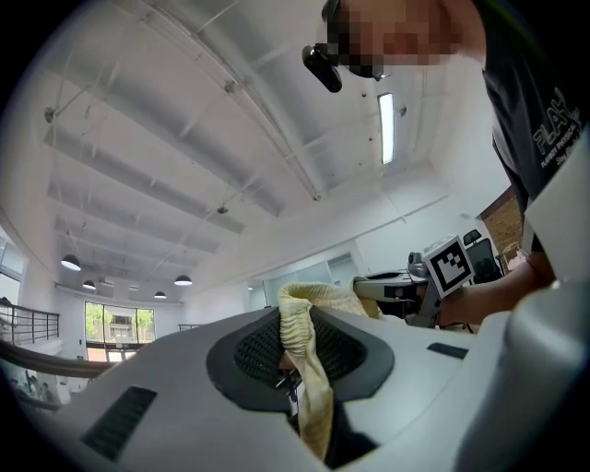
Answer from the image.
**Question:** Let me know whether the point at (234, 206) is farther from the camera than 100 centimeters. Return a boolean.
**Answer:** true

